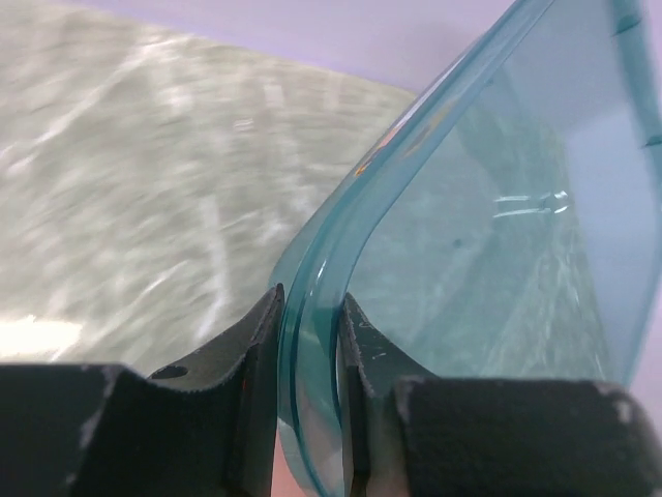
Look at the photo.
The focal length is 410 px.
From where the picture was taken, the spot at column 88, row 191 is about 12.7 inches away.
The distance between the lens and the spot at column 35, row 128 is 12.4 inches.
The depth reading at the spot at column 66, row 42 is 13.4 inches.
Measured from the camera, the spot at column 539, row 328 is 16.7 inches away.
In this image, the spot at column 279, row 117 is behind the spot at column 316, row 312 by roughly 11.8 inches.
